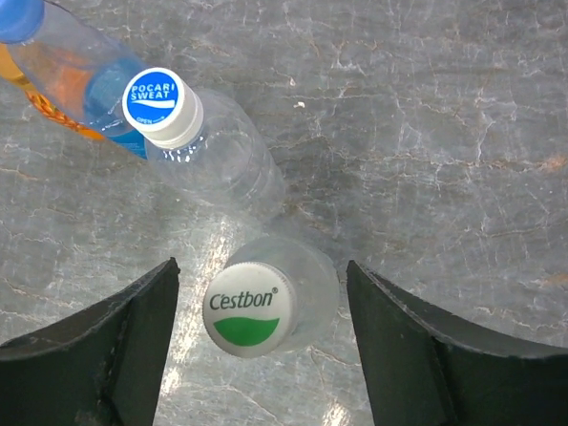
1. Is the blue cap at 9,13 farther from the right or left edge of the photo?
right
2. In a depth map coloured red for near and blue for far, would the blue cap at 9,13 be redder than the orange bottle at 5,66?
yes
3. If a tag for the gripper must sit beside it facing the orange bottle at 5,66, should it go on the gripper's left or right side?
left
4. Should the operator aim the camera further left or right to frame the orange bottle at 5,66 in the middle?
left
